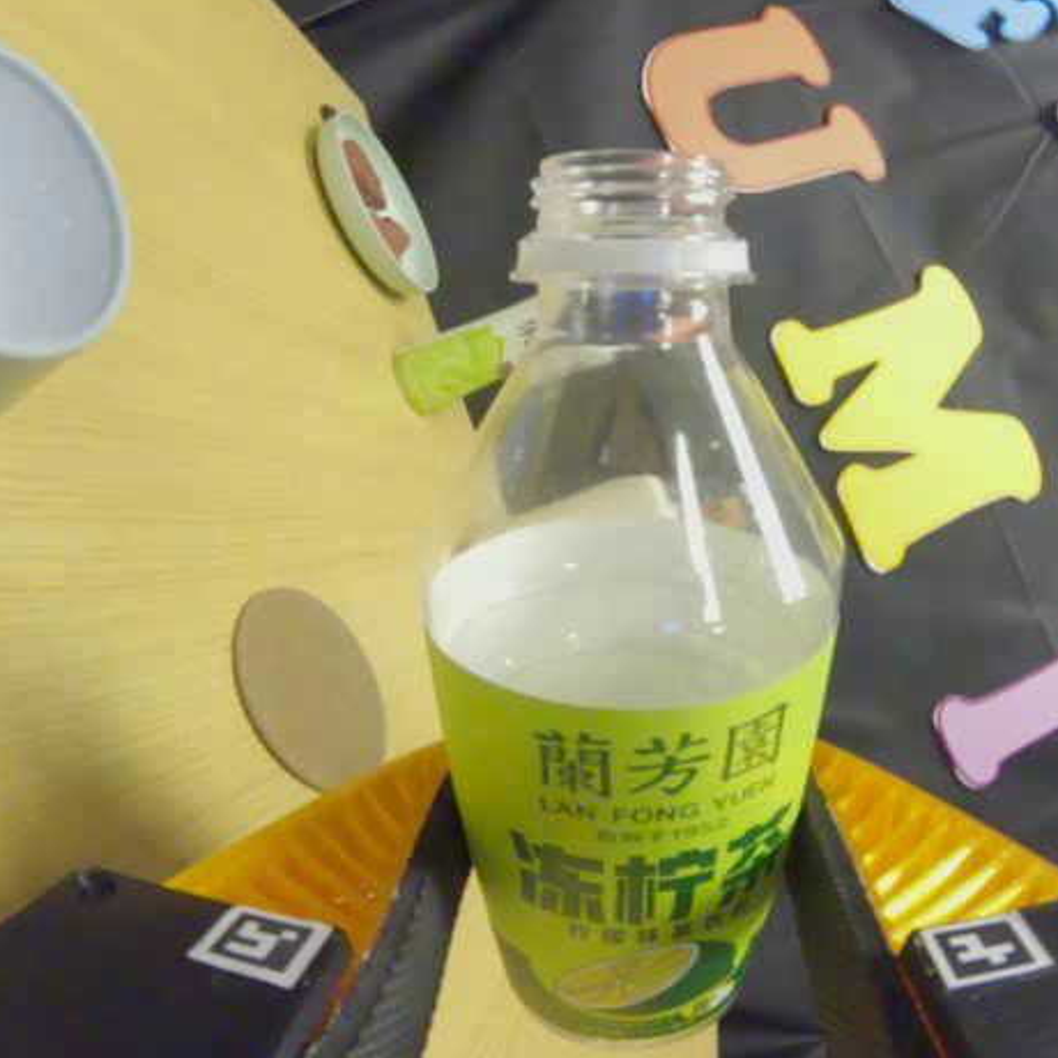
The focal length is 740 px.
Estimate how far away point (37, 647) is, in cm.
15.0
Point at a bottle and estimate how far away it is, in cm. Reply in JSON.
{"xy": [631, 599], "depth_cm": 9.2}
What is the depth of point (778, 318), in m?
0.86
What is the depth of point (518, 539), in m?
0.10
